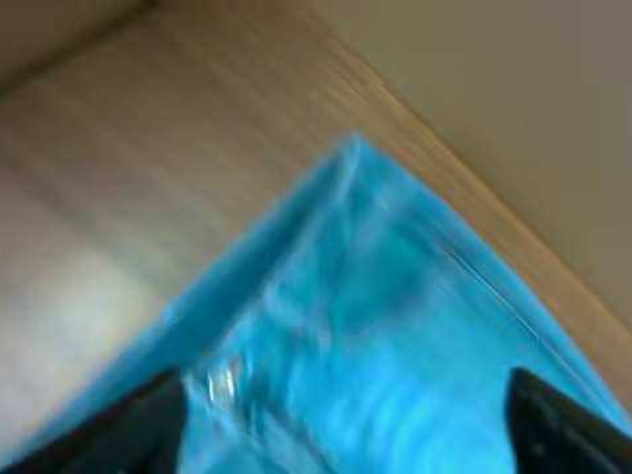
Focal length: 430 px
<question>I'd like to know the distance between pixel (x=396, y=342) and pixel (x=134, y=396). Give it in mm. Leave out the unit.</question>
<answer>277</answer>
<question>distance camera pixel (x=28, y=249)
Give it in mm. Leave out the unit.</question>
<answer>277</answer>
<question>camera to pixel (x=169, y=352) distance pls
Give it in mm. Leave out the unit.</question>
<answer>284</answer>
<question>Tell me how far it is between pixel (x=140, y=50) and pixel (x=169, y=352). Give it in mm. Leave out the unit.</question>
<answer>227</answer>
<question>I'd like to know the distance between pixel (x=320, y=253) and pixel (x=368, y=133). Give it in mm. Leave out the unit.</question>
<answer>122</answer>
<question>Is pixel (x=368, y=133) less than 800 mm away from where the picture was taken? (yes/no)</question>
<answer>Yes</answer>
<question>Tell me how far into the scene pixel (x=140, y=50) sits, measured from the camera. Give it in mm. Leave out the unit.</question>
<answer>336</answer>
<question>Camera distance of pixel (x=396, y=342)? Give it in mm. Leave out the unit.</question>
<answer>333</answer>
